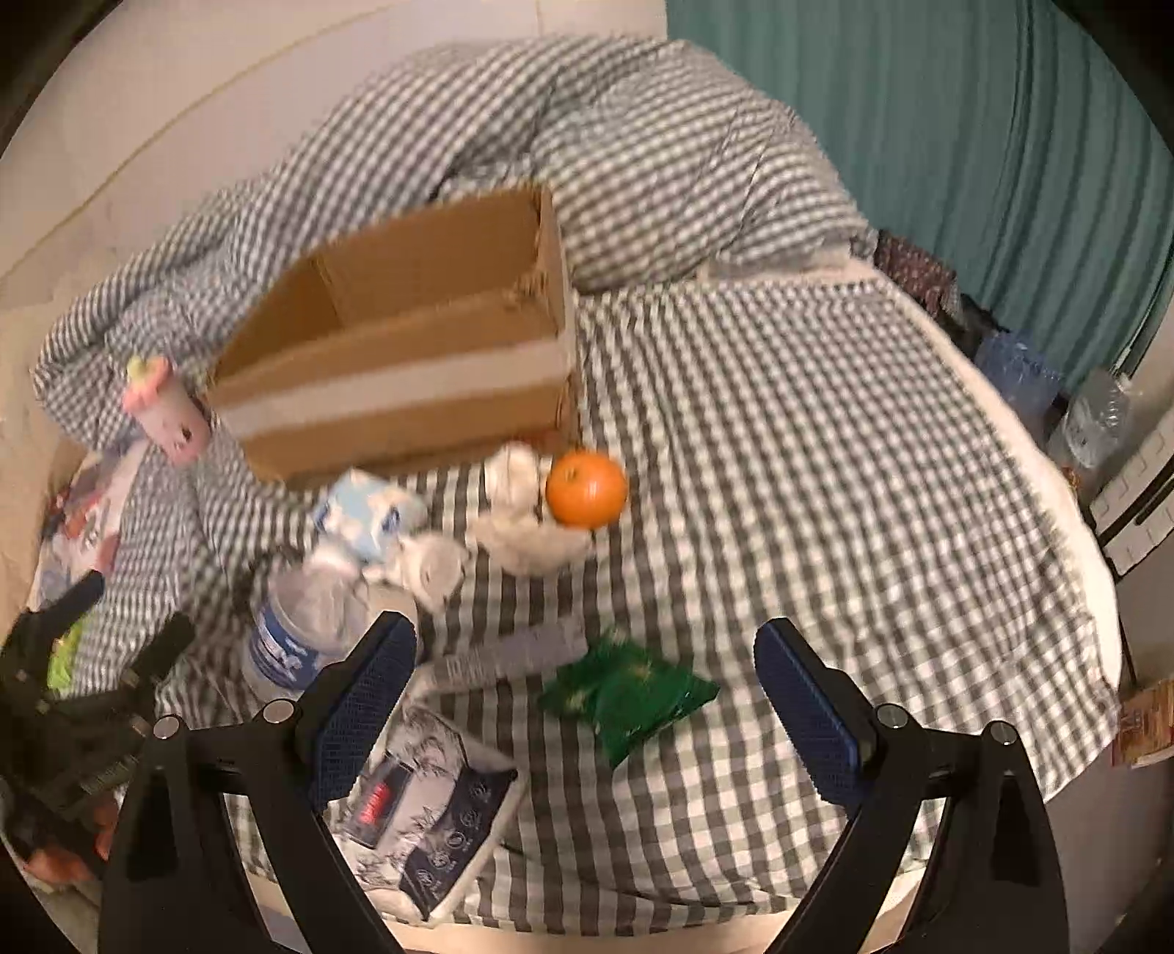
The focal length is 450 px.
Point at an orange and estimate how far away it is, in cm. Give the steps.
Pixel: (585, 489)
Opposite edges: (544, 485), (628, 494)
Apparent size = sqrt((628 - 544)^2 + (494 - 485)^2) = 84 px
Real size: about 5.4 cm
Distance = focal length * real size / apparent size = 450 * 5.4 / 84 = 28.9 cm
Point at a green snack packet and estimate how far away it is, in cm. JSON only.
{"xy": [635, 690], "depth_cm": 21.2}
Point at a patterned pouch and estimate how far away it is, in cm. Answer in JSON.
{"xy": [434, 800], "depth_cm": 19.7}
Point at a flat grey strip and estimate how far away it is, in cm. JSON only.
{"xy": [514, 654], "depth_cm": 26.4}
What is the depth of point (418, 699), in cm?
25.2
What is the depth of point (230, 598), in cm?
29.3
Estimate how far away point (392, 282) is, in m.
0.413
